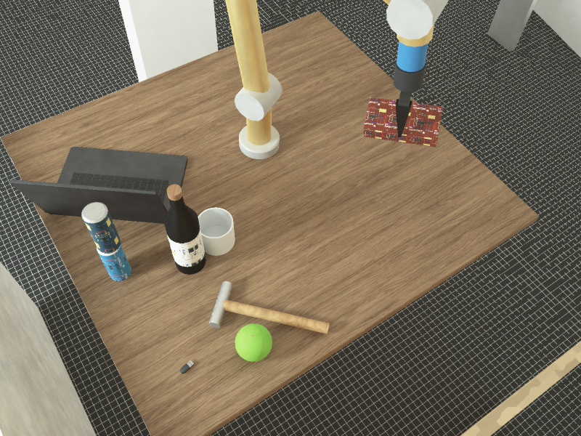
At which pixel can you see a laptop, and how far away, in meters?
(110, 175), 1.526 meters

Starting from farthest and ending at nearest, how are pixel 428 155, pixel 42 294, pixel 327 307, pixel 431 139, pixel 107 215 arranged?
pixel 42 294
pixel 428 155
pixel 327 307
pixel 431 139
pixel 107 215

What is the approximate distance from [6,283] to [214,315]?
3.212 ft

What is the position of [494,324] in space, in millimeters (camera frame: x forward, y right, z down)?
(2348, 864, 450)

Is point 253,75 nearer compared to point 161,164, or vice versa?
point 253,75

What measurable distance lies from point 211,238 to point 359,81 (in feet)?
2.543

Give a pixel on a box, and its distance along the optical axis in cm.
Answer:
(414, 128), 125.2 cm

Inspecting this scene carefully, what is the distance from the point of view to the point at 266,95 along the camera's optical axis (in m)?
1.421

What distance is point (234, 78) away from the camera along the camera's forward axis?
1.772 meters

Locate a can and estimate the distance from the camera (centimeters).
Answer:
(116, 264), 129.4 centimeters

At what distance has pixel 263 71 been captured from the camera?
4.511 feet

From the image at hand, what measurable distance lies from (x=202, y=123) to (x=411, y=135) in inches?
26.82

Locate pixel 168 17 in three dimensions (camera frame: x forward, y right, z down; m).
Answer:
(2.355, -0.519, -0.848)

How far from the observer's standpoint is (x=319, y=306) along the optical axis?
134.5 cm

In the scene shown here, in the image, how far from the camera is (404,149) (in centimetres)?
163.2

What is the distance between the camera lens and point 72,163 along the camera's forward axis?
5.063 ft

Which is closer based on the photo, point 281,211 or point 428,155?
point 281,211

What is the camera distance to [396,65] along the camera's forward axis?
1147mm

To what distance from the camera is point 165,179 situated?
1524mm

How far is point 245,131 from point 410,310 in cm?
119.1
